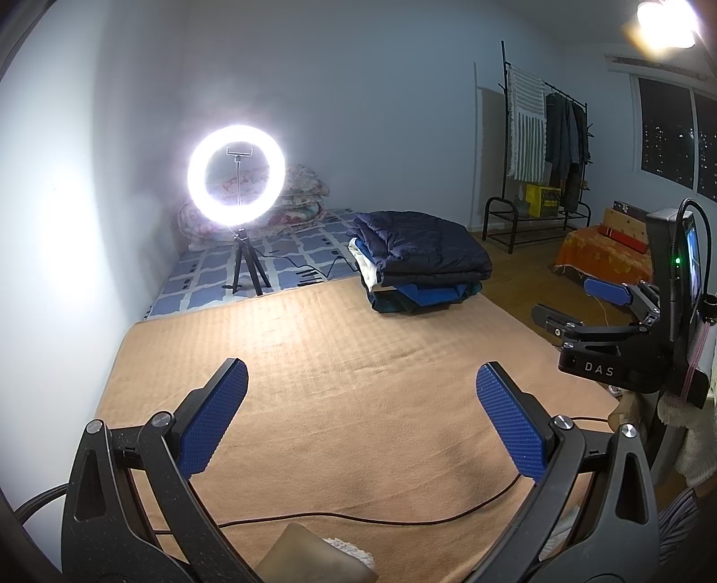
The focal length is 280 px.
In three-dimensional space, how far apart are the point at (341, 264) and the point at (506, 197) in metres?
2.16 m.
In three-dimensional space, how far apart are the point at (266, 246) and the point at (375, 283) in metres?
0.83 m.
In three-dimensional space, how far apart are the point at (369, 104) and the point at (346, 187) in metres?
0.69 m.
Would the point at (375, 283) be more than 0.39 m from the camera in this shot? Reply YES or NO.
YES.
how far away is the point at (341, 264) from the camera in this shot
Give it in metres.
1.05 m.
